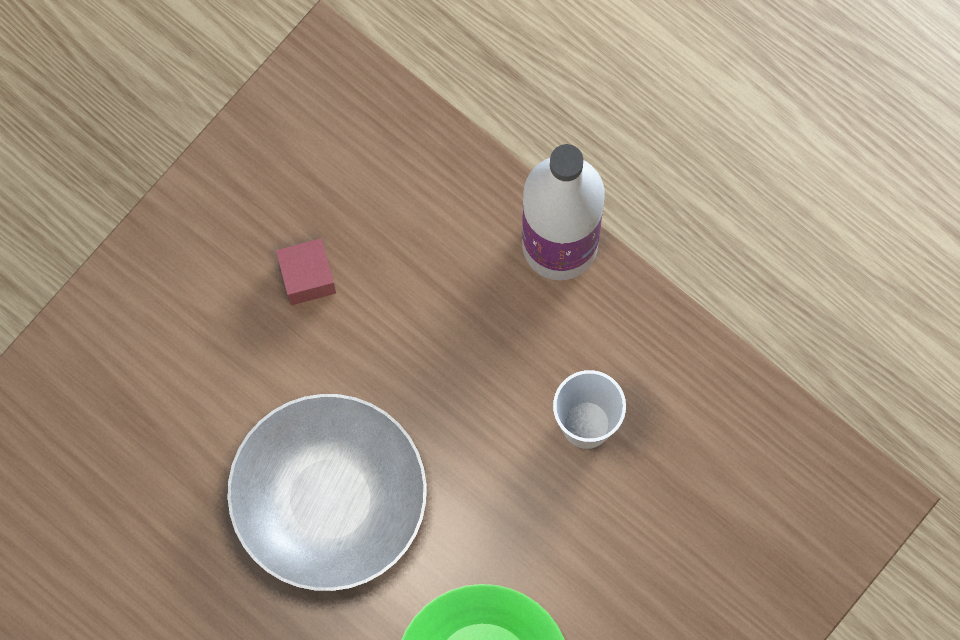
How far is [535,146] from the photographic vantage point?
11.470 ft

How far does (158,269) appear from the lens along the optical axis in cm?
272.5

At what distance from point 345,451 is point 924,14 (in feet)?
4.020

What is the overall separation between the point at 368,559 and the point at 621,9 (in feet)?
3.723

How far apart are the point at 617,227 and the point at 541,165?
0.941 metres

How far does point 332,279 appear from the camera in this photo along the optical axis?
267.3cm

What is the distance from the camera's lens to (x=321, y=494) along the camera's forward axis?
2670 mm

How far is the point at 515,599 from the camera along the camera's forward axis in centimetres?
263.4

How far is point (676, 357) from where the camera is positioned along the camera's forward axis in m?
2.701

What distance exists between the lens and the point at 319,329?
2710mm

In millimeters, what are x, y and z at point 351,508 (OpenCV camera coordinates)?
(-126, 184, 2667)

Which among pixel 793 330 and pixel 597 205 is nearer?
pixel 597 205

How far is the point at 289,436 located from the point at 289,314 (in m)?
0.128

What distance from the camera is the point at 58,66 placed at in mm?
3525

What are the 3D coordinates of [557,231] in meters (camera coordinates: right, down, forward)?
(0.072, -0.082, 2.536)

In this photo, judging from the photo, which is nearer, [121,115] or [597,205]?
[597,205]

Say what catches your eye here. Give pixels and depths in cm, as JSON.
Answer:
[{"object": "cup", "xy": [589, 408], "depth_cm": 268.6}, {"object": "block", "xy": [306, 271], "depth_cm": 267.5}]
